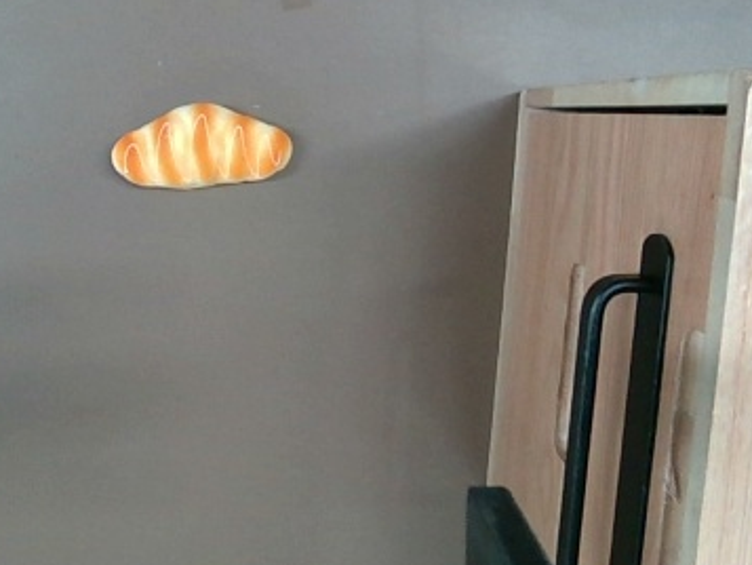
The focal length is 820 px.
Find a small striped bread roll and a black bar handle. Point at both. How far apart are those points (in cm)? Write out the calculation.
Small striped bread roll: at (203, 144), depth ≈ 60.6 cm
Black bar handle: at (641, 401), depth ≈ 39.5 cm
Difference across the image ≈ 27.2 cm
Depth difference = 60.6 - 39.5 = 21.1 cm
Distance = √(difference across the image² + depth difference²) = √(27.2² + 21.1²) = 34.4 cm
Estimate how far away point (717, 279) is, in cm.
32.5
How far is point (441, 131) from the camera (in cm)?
63.9
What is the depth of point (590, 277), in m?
0.477
